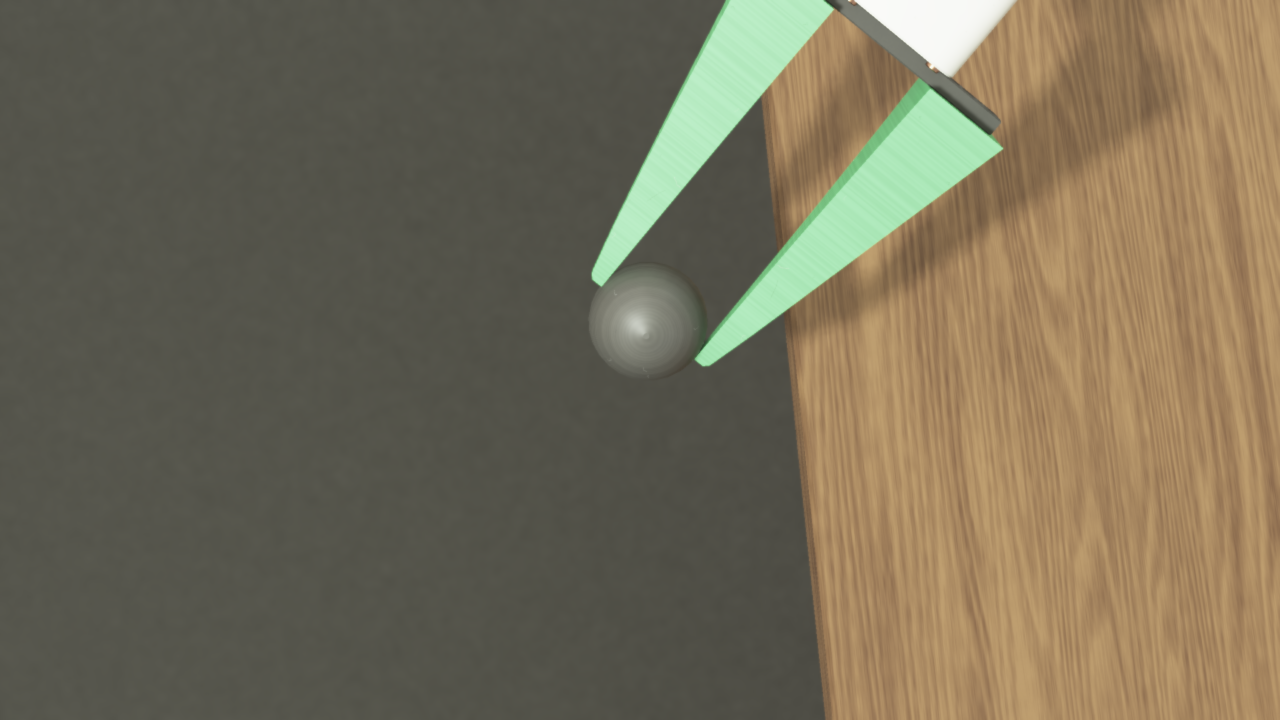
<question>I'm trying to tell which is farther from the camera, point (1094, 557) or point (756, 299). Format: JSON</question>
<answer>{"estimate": "point (1094, 557)"}</answer>
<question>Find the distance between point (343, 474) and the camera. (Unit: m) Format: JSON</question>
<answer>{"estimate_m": 1.455}</answer>
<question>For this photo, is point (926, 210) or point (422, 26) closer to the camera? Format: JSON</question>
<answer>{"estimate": "point (926, 210)"}</answer>
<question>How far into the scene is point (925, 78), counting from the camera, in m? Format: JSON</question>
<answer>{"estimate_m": 0.666}</answer>
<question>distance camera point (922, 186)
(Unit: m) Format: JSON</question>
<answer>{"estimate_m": 0.672}</answer>
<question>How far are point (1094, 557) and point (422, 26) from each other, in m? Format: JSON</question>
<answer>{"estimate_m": 0.839}</answer>
